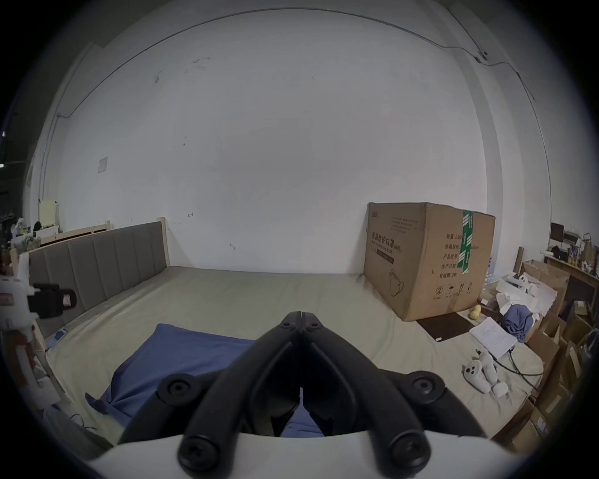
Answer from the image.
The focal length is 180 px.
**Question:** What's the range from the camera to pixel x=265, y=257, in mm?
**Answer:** 1186 mm.

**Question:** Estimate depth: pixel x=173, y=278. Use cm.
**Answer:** It's 93.6 cm away.

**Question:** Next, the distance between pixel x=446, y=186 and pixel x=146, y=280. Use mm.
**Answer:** Approximately 2335 mm.

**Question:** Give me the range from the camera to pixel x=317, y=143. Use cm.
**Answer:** About 105.2 cm from the camera.

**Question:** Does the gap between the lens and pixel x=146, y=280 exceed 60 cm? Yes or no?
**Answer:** Yes.

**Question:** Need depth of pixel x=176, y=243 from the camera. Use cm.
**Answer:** It's roughly 116.2 cm from the lens.

